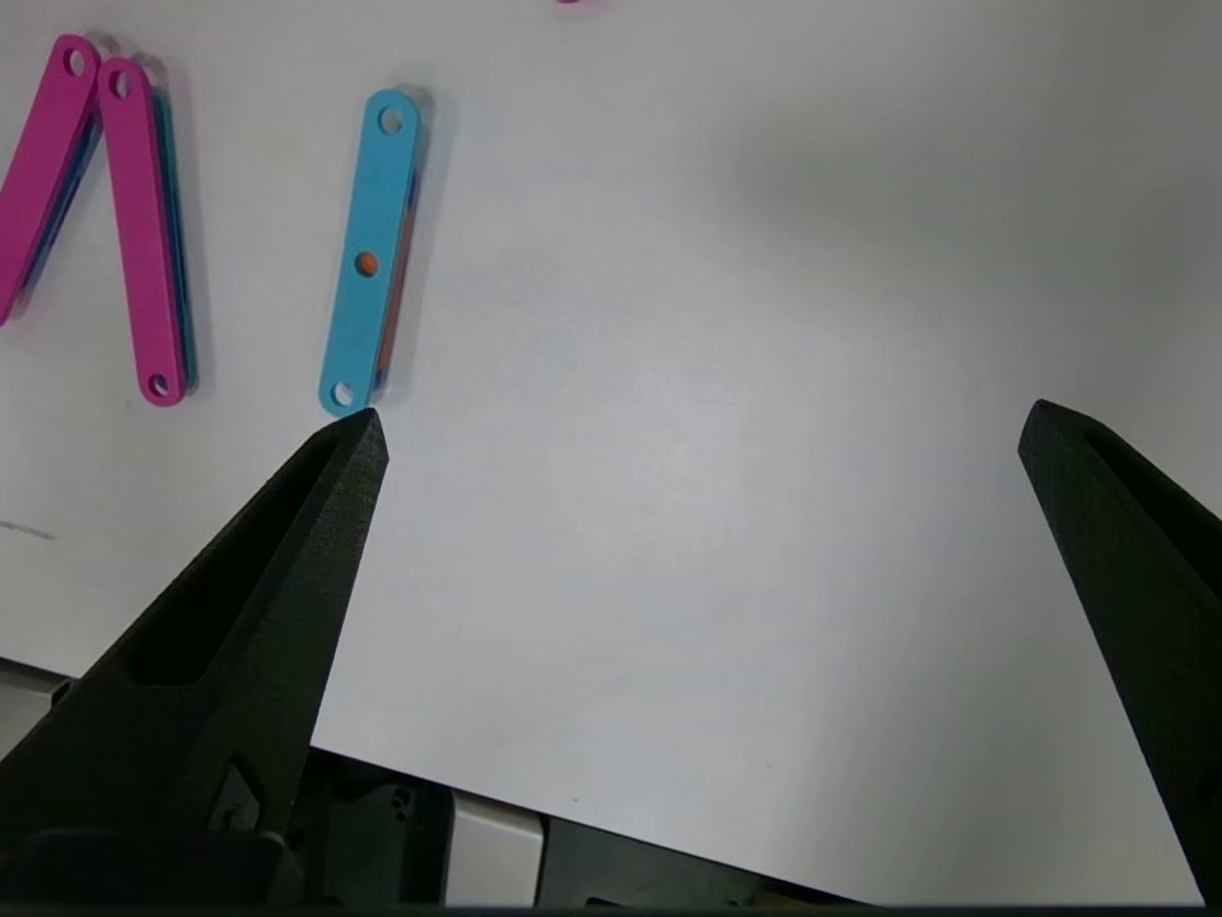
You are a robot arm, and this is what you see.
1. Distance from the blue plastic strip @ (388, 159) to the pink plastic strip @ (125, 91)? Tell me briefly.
Around 112 millimeters.
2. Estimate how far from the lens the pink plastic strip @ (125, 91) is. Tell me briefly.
307 millimeters or so.
